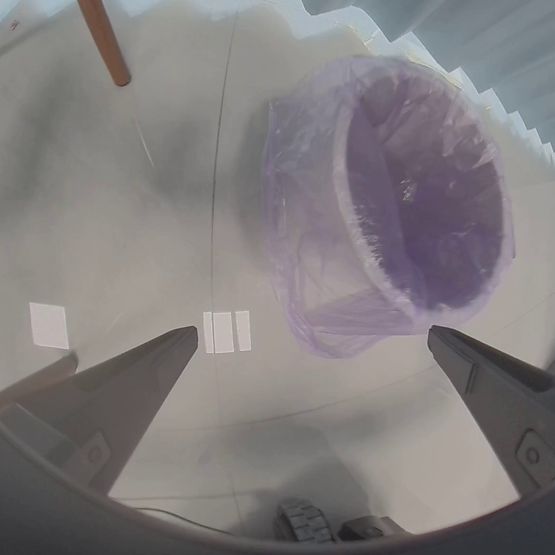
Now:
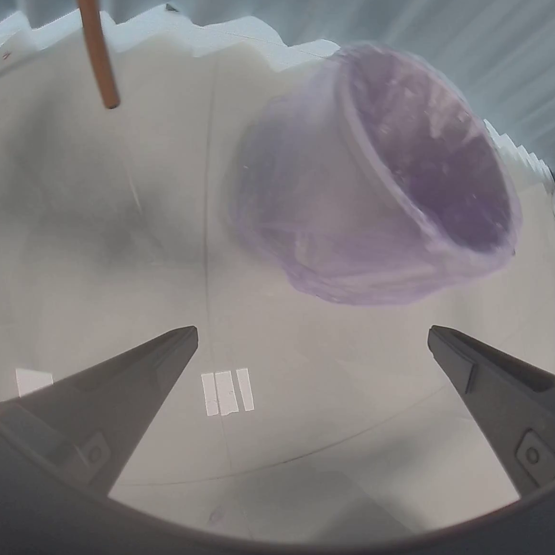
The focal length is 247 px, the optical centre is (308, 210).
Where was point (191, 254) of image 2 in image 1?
[198, 236]
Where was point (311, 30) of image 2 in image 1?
[337, 1]
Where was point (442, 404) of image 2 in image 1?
[409, 386]
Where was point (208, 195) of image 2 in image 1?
[216, 179]
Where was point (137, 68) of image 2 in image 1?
[149, 37]
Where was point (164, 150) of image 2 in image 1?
[175, 131]
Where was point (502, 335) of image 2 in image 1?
[481, 332]
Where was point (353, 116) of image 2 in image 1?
[345, 173]
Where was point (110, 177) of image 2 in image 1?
[122, 158]
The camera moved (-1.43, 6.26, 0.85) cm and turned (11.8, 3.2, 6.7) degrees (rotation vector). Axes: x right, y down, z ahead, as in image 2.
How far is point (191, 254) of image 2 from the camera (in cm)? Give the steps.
In image 1: (198, 236)
Lens distortion: too large to triangulate
Depth by eye ≈ 29.0 cm
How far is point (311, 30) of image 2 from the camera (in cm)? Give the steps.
In image 1: (337, 1)
Lens distortion: too large to triangulate
Depth by eye ≈ 48.3 cm
